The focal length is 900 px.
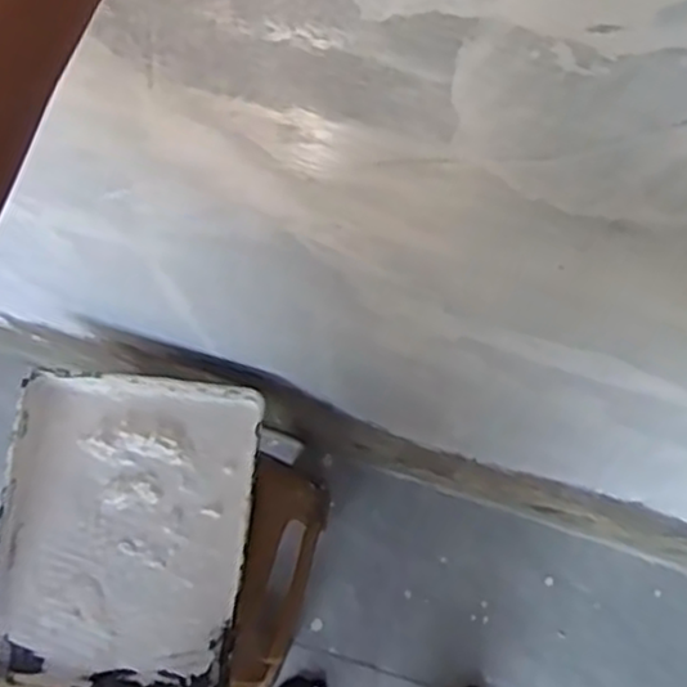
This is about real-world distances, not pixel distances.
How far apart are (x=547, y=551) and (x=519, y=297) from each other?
0.966 m

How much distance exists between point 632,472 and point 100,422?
61.0 centimetres

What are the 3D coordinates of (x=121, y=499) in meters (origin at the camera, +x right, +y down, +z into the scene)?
(-0.254, 0.179, 1.042)

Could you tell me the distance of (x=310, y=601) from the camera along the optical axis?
56.92 inches

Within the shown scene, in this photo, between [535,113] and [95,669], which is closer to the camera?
[535,113]

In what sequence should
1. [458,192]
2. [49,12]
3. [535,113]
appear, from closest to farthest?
[49,12] → [535,113] → [458,192]

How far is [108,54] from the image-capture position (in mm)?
444

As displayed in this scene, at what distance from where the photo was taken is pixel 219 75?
1.409 feet

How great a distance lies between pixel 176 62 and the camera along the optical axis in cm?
43.4

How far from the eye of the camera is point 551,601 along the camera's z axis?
144.0 centimetres

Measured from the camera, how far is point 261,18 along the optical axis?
377 millimetres

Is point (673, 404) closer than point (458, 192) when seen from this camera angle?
No

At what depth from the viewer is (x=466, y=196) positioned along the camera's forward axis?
476mm

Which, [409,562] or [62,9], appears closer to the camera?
[62,9]

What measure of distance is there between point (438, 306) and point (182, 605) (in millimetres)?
543

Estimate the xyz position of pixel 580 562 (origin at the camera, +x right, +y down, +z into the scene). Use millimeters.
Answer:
(395, 365, 1494)

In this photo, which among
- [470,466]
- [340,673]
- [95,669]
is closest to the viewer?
[95,669]

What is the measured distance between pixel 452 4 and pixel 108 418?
2.718ft

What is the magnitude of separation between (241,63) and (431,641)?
119.8cm

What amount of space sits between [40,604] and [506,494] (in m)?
0.660

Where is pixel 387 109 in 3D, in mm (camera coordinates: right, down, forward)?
(21, -108, 417)

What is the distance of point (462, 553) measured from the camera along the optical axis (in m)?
1.465

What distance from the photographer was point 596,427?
2.781 ft
